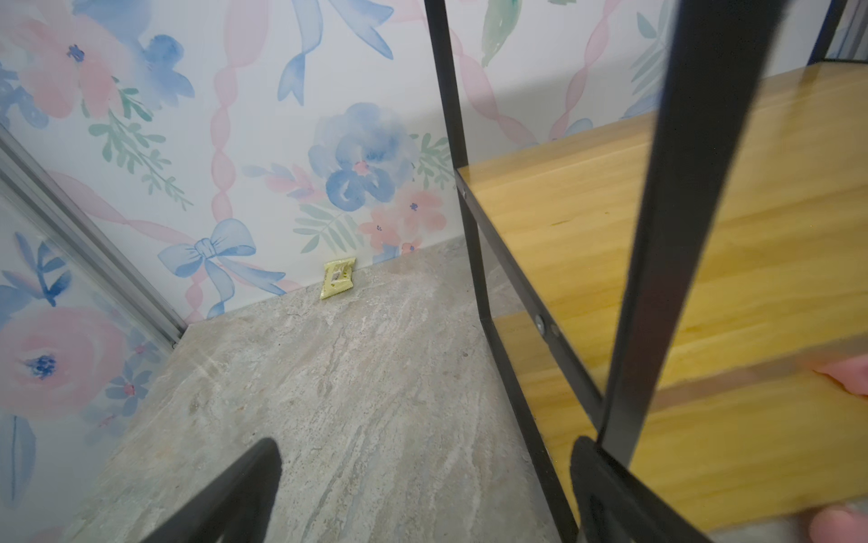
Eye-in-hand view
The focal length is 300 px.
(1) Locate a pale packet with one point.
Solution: (337,278)
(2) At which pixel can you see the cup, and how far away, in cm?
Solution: Not in the image.
